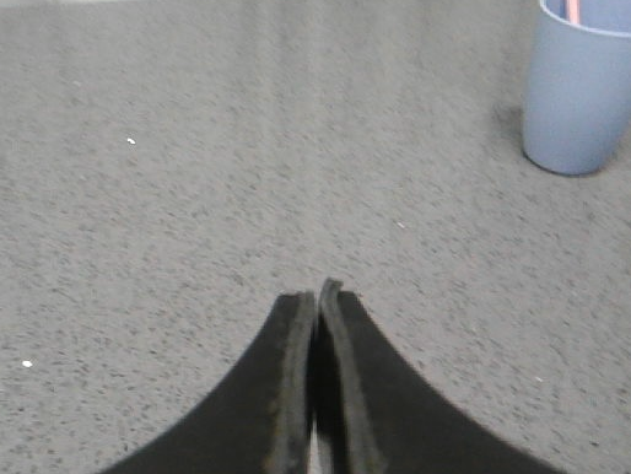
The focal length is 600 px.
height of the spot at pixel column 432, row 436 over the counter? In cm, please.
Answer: Its height is 17.8 centimetres.
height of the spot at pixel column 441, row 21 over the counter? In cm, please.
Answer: It's 0.0 centimetres up.
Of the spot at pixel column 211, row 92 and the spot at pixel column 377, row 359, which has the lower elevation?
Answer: It's the spot at pixel column 211, row 92.
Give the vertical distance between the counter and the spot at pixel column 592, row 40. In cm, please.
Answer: Its height is 10.1 centimetres.
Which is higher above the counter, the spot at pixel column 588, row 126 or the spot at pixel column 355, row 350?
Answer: It's the spot at pixel column 355, row 350.
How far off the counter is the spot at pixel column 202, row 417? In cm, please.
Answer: It's 17.5 centimetres up.
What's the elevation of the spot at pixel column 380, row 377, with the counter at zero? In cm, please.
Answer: Its height is 17.0 centimetres.
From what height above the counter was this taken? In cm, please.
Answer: It's 24.1 centimetres up.
